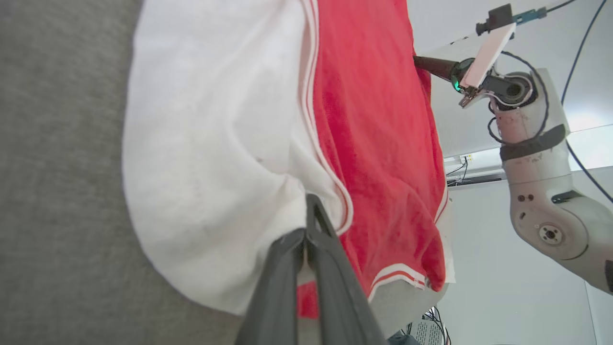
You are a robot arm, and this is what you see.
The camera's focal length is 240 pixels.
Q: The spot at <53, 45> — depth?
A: About 5.5 centimeters.
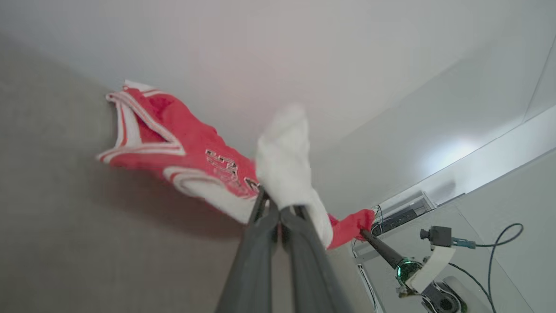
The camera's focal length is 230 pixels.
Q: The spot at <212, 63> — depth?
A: About 41.0 centimeters.
